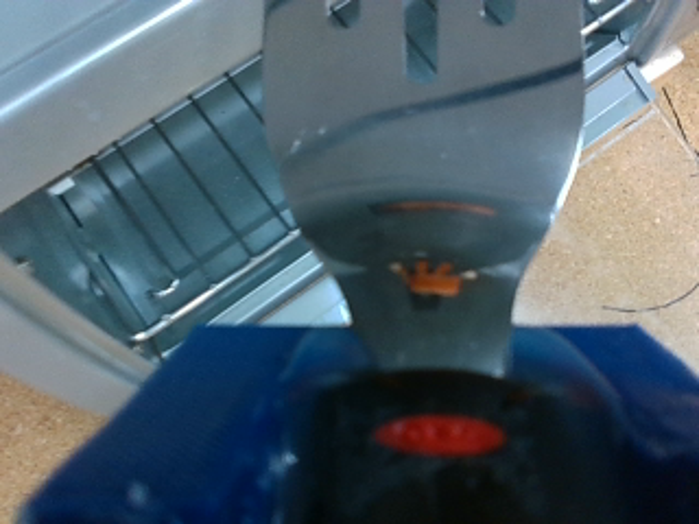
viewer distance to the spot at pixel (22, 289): 0.190 m
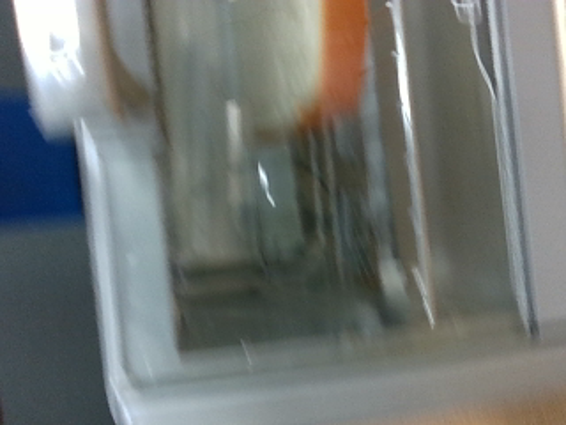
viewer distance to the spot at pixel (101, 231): 0.186 m
